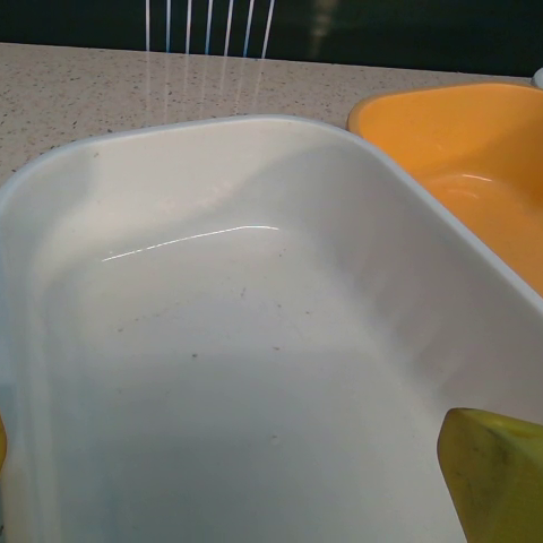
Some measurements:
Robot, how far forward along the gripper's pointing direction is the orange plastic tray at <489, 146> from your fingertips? The orange plastic tray at <489, 146> is 226 millimeters ahead.
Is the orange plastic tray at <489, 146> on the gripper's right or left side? Easy: right.
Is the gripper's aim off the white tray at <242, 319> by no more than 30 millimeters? Nope
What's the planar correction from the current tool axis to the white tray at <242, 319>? To center the white tray at <242, 319> on the tool axis, the gripper moves 10 millimeters right and 40 millimeters down.
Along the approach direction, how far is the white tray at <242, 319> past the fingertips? Close to 104 millimeters.
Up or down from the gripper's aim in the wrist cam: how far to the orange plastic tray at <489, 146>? Nudge it 16 millimeters up.
